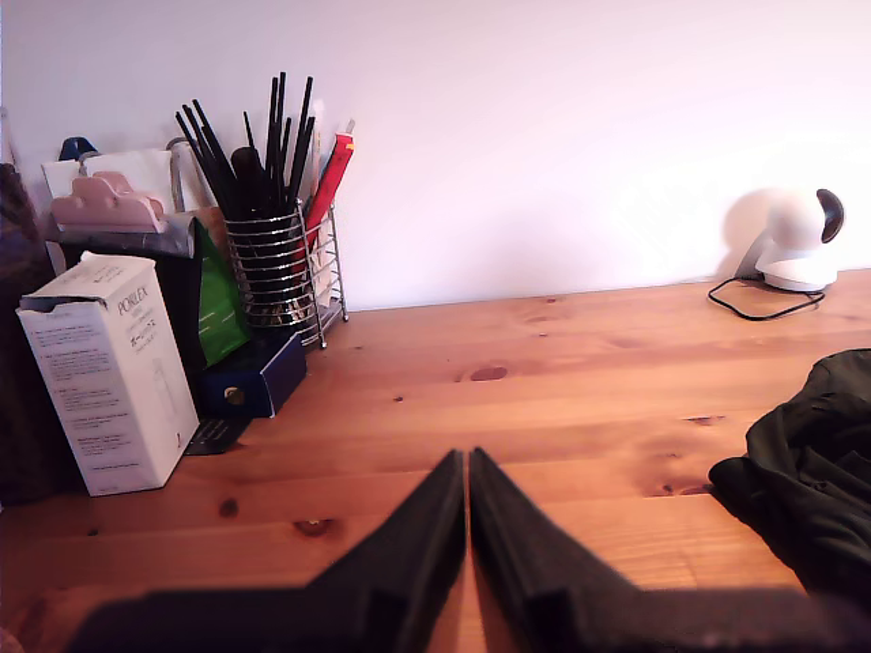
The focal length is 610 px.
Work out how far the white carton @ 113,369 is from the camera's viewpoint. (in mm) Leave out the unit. 403
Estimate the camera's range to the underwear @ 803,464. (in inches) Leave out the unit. 15.6
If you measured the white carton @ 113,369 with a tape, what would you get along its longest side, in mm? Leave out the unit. 169
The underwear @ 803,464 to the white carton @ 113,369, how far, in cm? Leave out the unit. 44.9
